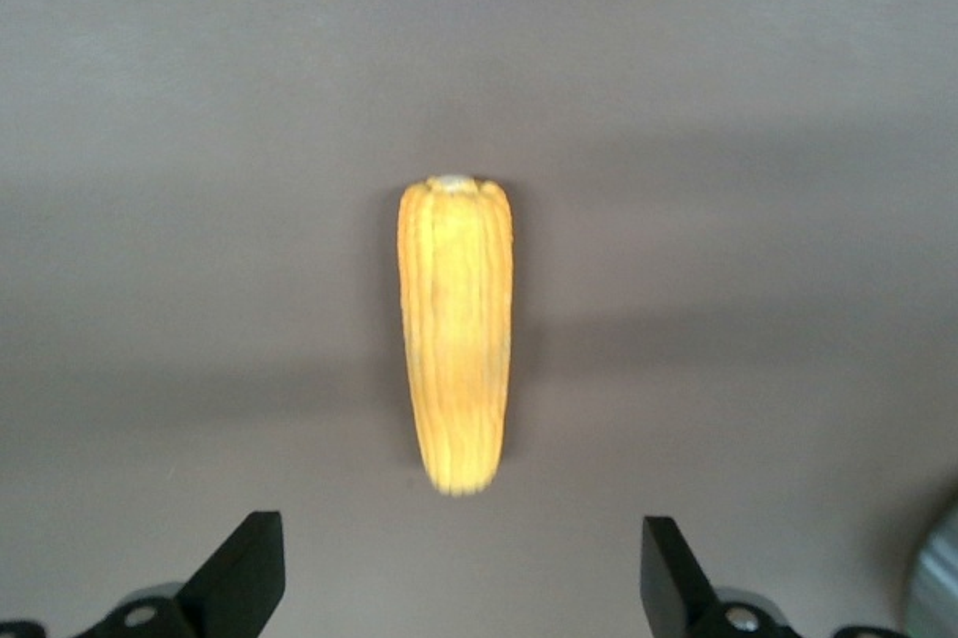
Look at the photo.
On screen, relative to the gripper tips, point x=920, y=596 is lower.
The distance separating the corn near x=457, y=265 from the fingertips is 12.0 centimetres.
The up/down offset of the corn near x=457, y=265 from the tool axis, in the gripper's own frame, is 6.6 centimetres up.
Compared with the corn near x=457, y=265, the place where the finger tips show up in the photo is lower.
